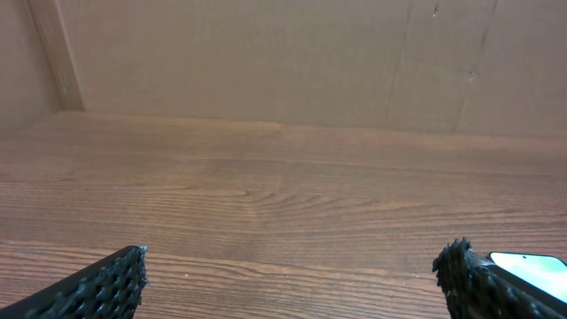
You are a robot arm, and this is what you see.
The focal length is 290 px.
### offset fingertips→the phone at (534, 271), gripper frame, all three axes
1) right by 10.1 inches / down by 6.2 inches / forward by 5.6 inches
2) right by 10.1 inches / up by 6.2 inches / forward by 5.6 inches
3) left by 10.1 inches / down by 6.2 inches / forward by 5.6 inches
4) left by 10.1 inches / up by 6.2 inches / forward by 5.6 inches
1

